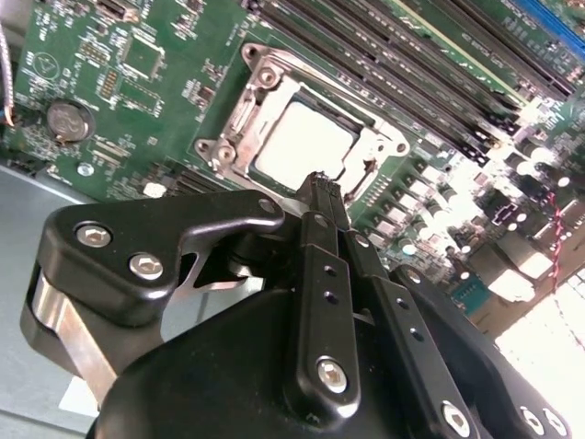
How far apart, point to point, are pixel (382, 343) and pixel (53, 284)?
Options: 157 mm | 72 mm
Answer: 72 mm
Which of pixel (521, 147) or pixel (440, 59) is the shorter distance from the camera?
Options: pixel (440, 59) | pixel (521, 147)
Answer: pixel (440, 59)
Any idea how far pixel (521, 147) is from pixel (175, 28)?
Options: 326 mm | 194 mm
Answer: 194 mm
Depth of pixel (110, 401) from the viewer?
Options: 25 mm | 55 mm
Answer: 55 mm
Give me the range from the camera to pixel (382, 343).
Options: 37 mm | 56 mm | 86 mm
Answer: 86 mm
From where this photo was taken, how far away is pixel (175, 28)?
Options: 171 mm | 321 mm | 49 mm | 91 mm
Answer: 171 mm
